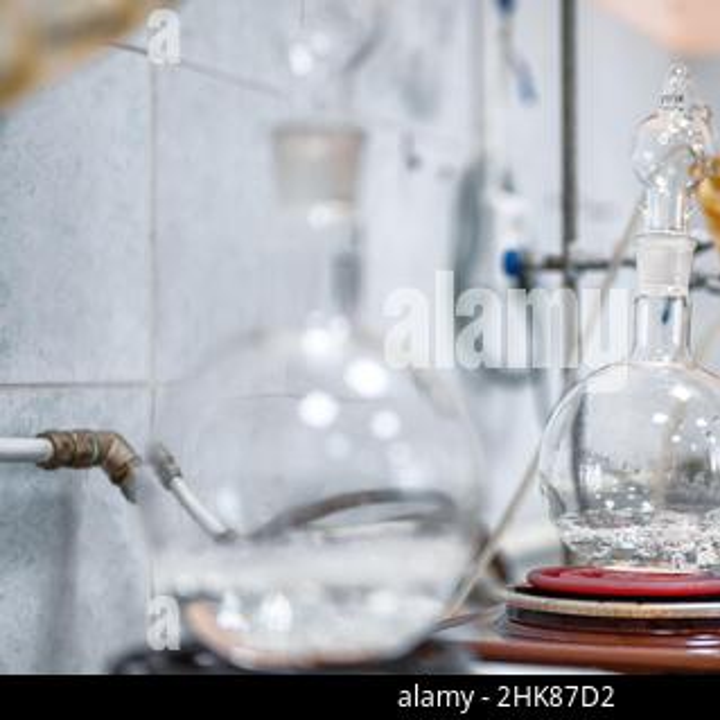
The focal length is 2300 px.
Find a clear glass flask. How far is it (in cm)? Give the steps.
Location: (657, 402)
Edges: (648, 565), (675, 73)
Size in the image = √((675 − 648)² + (565 − 73)²) = 493 px
True size ≈ 32.7 cm
Depth = focal length × true size / size in the image = 2300 × 32.7 / 493 = 152.6 cm
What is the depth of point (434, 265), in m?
2.474
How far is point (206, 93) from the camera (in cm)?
189.3
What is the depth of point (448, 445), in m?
1.429
